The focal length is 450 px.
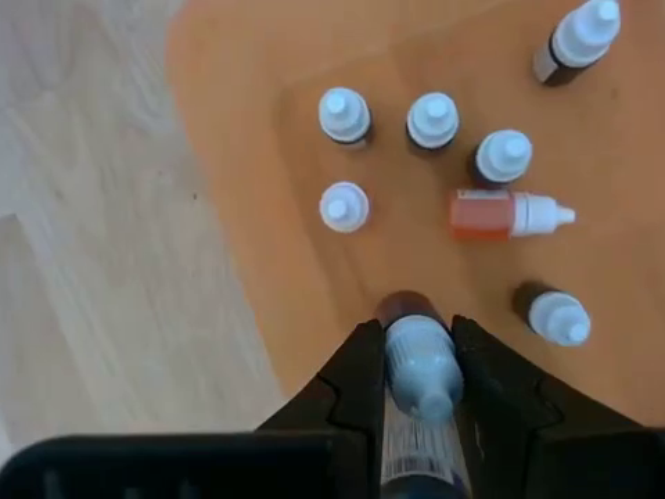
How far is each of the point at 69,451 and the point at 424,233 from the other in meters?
0.158

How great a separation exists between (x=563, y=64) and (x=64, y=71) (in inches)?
8.03

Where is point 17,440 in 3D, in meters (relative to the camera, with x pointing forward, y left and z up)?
(0.226, 0.151, -0.092)

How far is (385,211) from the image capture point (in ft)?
0.602

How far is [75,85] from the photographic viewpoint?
0.665 feet

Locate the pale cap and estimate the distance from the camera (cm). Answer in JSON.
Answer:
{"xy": [405, 363], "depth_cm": 8.5}

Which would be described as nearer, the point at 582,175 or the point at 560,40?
the point at 560,40

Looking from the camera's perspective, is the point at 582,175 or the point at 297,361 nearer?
the point at 582,175

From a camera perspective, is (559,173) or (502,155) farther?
(559,173)

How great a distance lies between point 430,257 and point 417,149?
0.044 meters

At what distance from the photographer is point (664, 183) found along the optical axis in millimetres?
164

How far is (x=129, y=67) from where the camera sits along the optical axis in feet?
0.648

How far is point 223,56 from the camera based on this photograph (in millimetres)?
190

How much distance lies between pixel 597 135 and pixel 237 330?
0.554 ft

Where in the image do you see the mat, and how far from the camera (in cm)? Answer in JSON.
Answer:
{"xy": [643, 180], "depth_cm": 16.5}

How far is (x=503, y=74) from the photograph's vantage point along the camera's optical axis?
0.560 feet

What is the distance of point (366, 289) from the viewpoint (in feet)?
0.617

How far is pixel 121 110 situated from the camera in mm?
200

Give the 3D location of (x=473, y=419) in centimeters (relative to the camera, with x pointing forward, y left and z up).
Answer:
(7.8, -2.5, -3.0)
